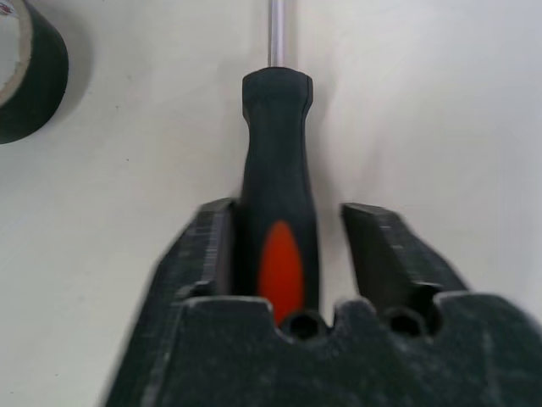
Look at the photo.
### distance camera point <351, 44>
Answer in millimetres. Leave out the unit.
112

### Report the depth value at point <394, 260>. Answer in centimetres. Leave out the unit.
7.1

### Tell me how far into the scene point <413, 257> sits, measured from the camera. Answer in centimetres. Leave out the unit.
7.0

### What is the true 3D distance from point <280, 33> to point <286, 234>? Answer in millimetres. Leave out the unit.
67

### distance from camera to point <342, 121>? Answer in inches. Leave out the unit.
4.3

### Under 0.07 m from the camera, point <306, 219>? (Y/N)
N

